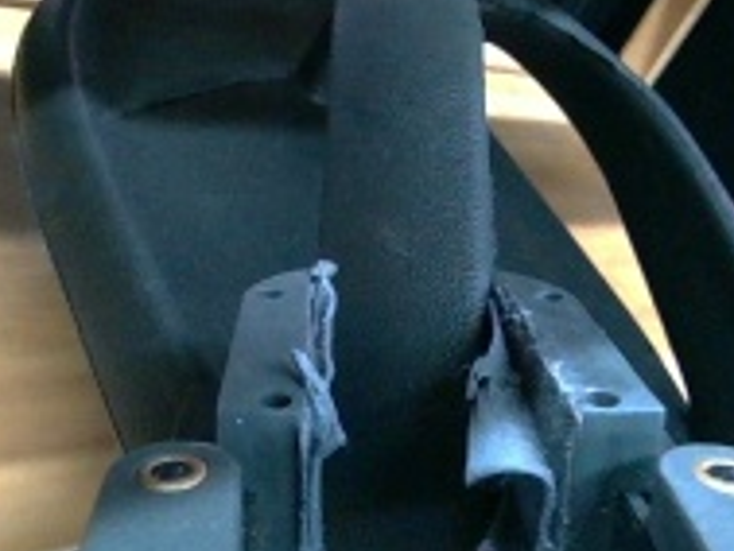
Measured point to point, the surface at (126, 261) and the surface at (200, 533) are 7.8 cm apart.
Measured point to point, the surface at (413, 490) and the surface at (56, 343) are 11.8 cm apart.
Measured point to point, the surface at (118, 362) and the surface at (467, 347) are 5.1 cm apart.
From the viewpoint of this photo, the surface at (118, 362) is 12.2 cm away.
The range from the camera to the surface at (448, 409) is 10.3 cm.
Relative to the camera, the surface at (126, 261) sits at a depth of 13.3 cm.
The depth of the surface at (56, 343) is 18.6 cm.
